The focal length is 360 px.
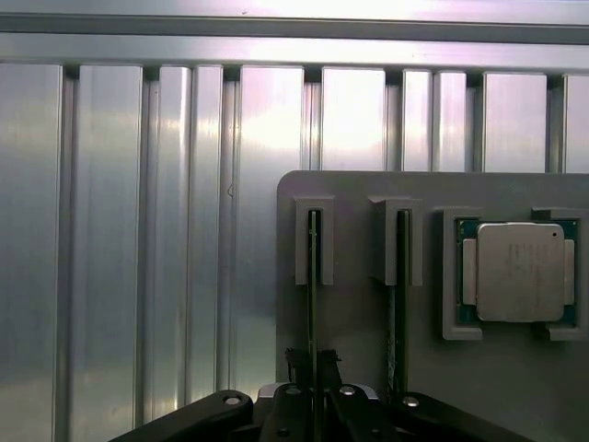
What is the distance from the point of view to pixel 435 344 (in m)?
0.17

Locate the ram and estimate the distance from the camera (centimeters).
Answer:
[314, 276], 14.6 centimeters

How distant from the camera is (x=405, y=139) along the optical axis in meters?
0.18

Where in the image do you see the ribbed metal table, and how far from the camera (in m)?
(138, 230), 0.176 m

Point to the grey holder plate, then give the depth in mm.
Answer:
(358, 323), 167 mm

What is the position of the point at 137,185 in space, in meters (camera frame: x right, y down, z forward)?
(-0.076, -0.019, 0.176)

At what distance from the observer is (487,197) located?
0.556 ft

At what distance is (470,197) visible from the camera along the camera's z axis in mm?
169

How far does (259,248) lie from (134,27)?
127mm

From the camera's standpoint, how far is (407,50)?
0.581ft

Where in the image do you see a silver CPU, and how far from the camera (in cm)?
(521,271), 15.4 cm

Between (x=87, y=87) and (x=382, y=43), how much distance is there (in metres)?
0.15

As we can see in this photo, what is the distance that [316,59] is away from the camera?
17.7cm

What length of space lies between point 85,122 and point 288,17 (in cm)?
11.3

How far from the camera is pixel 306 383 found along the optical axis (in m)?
0.12

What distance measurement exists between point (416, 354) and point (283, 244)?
80mm

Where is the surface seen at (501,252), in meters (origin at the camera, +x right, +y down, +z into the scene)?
(0.089, 0.012, 0.154)

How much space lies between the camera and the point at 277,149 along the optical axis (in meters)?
0.18
